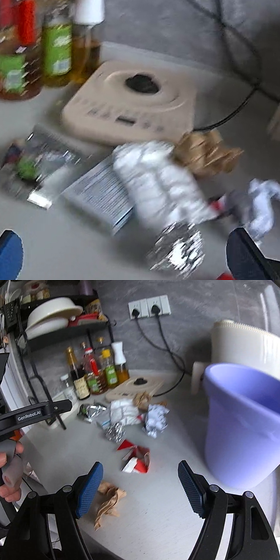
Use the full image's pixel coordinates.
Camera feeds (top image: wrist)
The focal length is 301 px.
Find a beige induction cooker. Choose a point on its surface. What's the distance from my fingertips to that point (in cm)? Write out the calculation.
Where the fingertips would meet: pixel (122, 232), depth ≈ 13.1 cm
Beige induction cooker: pixel (131, 104), depth ≈ 42.0 cm
Forward = object depth − fingertip depth = 42.0 − 13.1 = 28.9 cm
Right of the fingertips ≈ 1.3 cm
Down from the fingertips ≈ -10.5 cm
Total distance = √(forward² + right² + down²) = √(28.9² + 1.3² + (-10.5)²) = 30.8 cm
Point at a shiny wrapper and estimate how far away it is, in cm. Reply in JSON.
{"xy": [35, 163], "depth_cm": 28.5}
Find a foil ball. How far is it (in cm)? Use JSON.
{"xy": [175, 248], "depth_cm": 23.4}
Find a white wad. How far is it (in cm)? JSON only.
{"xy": [158, 183], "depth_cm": 30.0}
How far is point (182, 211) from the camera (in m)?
0.280
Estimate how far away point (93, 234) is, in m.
0.279
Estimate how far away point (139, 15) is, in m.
0.494
